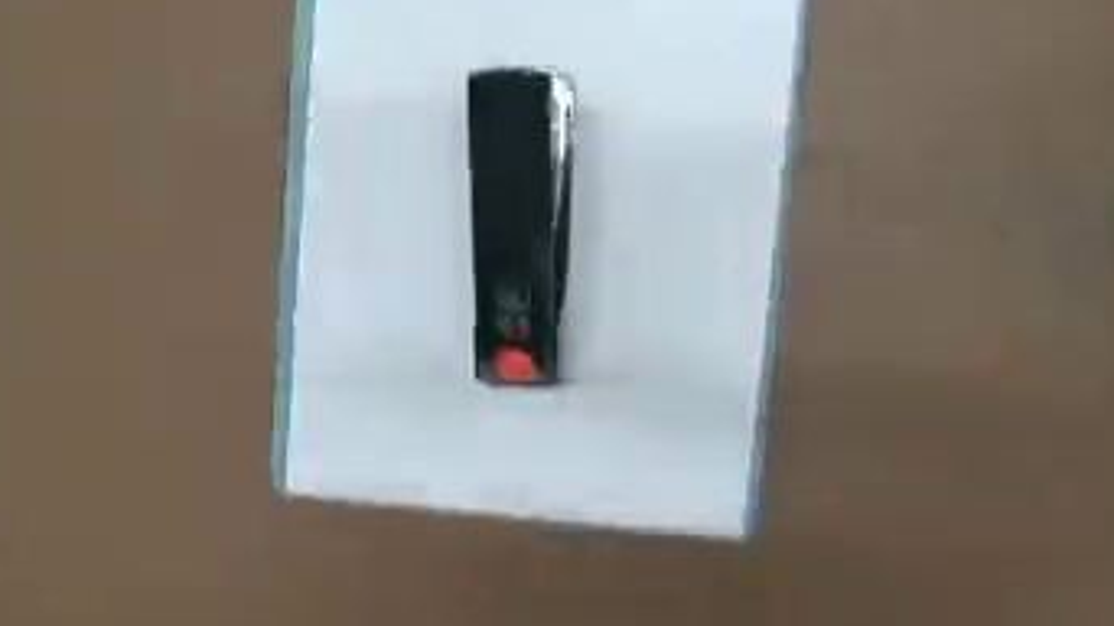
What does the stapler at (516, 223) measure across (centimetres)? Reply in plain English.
About 4 centimeters, judging by the image.
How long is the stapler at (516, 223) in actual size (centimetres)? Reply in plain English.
around 13 centimeters
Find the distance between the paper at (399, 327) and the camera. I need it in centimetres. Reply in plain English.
Looks like 57 centimeters.
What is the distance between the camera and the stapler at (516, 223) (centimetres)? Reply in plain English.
Estimated at 51 centimeters.
